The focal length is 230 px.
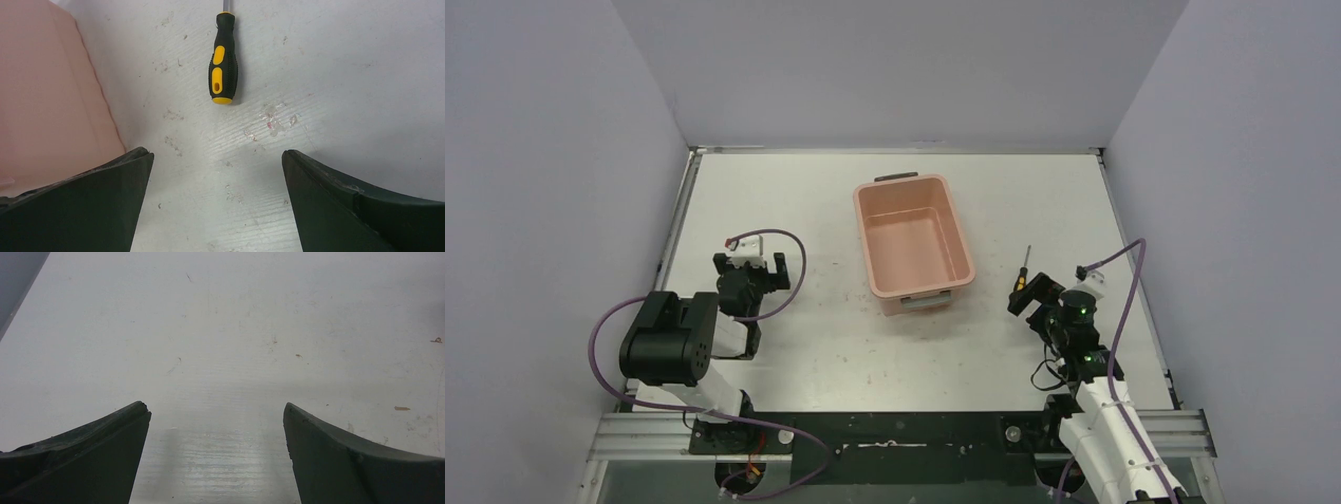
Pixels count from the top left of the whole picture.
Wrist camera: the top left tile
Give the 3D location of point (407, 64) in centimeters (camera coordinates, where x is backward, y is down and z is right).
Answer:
(-15.4, -4.3, 12.8)

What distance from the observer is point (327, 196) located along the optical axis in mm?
90

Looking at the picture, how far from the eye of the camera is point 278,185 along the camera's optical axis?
0.621 ft

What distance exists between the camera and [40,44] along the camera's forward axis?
0.23 metres

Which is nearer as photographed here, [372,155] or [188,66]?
[372,155]

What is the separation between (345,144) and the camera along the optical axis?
169 mm

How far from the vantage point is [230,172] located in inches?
8.21

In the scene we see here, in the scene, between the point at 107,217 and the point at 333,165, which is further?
the point at 333,165

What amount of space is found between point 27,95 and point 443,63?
309 millimetres

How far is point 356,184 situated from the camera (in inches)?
3.43

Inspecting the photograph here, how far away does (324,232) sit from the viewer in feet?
0.30

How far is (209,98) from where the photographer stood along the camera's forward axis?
22.1cm

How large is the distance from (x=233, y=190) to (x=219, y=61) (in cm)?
11.4

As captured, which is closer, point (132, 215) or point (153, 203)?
point (132, 215)

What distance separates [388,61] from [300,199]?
0.397 ft

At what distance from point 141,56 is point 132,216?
19.7cm

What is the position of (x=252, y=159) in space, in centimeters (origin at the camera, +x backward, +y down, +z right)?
(-20.0, 3.0, 2.8)
